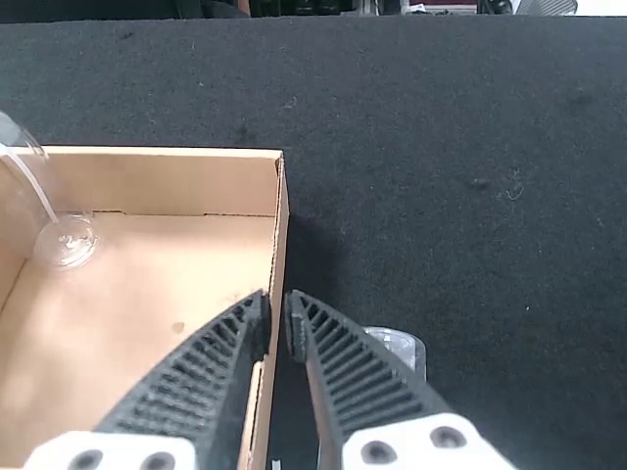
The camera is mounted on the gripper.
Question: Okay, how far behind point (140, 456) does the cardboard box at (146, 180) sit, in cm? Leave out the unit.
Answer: 17.7

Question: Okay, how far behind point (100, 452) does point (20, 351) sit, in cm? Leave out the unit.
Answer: 16.1

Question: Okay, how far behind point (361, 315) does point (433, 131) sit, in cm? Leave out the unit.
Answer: 5.8

